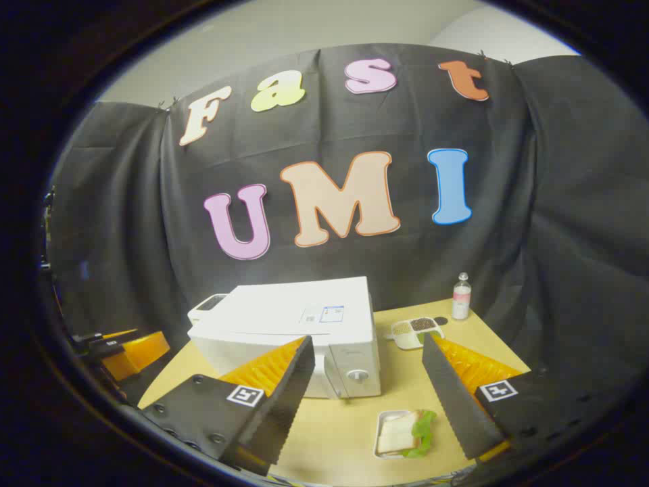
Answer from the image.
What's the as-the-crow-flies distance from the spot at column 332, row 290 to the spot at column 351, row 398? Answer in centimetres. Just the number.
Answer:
32.1
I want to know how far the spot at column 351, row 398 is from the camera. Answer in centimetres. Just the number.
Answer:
39.3
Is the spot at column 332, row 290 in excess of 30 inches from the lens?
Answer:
no
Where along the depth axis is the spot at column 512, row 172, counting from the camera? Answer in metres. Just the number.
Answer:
0.528
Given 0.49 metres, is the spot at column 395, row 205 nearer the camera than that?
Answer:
no
